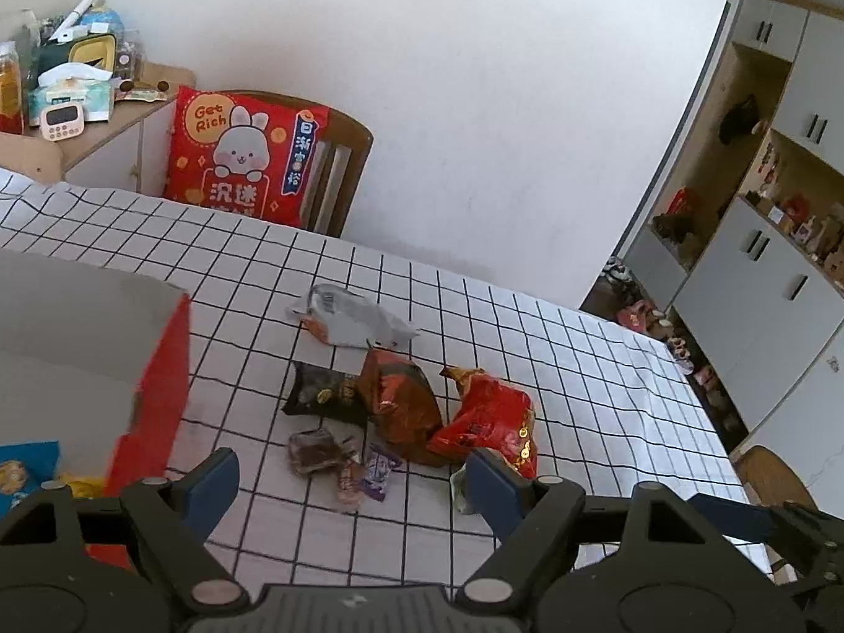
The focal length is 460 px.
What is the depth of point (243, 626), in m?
0.050
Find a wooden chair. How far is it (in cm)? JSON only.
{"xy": [346, 173], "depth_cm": 107.9}
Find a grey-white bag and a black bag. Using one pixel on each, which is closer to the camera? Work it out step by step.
Grey-white bag: pixel (355, 319), depth: about 46.2 cm
Black bag: pixel (324, 392), depth: about 37.4 cm
Depths: 37.4 < 46.2
Closer to the camera: black bag
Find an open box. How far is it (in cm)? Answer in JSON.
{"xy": [159, 389], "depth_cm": 26.9}
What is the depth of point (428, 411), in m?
0.358
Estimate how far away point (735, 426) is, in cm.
174.5
